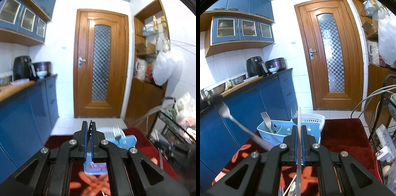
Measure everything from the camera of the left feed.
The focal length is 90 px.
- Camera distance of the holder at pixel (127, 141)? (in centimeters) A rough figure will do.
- Somewhere near 32 centimeters.
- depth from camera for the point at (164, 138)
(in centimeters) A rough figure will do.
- Its depth is about 43 centimeters.
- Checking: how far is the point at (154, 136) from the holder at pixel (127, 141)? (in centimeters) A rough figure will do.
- About 33 centimeters.
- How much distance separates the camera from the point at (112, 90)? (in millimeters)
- Roughly 1555 millimeters from the viewpoint.
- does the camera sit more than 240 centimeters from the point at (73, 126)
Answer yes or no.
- no
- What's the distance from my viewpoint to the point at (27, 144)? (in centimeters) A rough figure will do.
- It's about 53 centimeters away.
